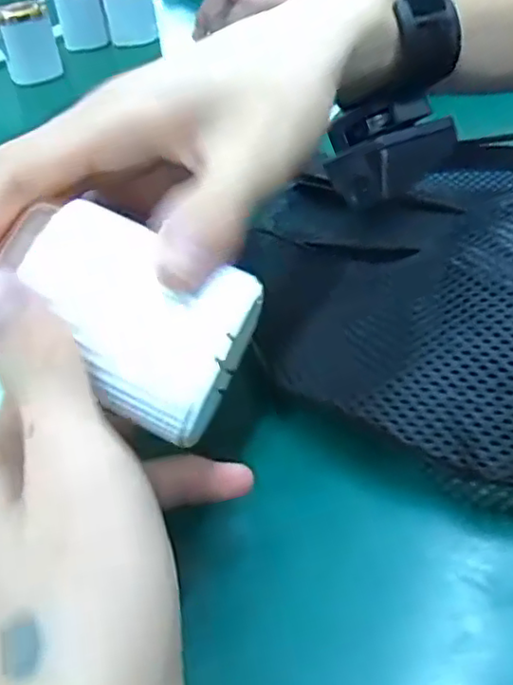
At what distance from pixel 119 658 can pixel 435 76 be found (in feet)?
0.798

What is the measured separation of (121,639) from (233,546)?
9.9 cm

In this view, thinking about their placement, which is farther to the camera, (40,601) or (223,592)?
(223,592)

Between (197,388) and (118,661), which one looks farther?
(197,388)

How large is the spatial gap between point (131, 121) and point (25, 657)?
5.43 inches

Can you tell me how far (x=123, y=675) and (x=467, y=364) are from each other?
18.2 centimetres

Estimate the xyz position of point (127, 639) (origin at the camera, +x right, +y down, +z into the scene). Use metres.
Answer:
(-0.027, 0.060, 0.136)

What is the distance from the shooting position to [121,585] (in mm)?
140

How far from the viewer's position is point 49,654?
13.0 centimetres

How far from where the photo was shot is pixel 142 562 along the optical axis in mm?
144

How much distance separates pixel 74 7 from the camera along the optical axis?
67.0 centimetres

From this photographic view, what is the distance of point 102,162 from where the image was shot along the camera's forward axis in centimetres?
18.7

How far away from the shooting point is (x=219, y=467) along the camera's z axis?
0.202 m

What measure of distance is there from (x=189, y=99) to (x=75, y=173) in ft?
0.136

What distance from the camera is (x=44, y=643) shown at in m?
0.131

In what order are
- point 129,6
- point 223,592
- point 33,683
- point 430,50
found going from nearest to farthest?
point 33,683 < point 223,592 < point 430,50 < point 129,6

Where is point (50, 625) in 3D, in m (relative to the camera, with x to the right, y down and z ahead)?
(-0.042, 0.056, 0.132)

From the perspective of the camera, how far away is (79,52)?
71.0 cm

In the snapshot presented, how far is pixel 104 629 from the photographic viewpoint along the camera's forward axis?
13.5 centimetres

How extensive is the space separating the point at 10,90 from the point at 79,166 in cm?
64.8

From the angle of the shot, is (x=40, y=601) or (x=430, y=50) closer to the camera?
(x=40, y=601)

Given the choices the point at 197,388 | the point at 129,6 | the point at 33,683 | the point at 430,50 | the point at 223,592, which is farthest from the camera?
the point at 129,6

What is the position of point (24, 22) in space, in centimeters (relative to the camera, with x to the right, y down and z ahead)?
(-23.5, -32.3, 58.9)
